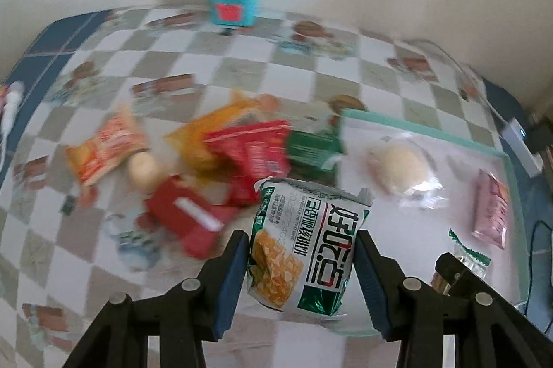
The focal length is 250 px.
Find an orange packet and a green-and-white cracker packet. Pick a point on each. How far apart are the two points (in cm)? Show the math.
Orange packet: pixel (107, 146), depth ≈ 20.9 cm
Green-and-white cracker packet: pixel (311, 259), depth ≈ 10.7 cm
Difference across the image ≈ 21.5 cm
Depth difference = 20.9 − 10.7 = 10.2 cm
Total distance = √(difference across the image² + depth difference²) = √(21.5² + 10.2²) = 23.8 cm
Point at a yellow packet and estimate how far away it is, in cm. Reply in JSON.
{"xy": [199, 137], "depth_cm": 21.8}
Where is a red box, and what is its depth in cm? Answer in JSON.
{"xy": [188, 218], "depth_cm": 19.4}
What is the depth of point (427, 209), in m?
0.270
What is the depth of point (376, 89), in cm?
34.3
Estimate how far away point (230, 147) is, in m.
0.213
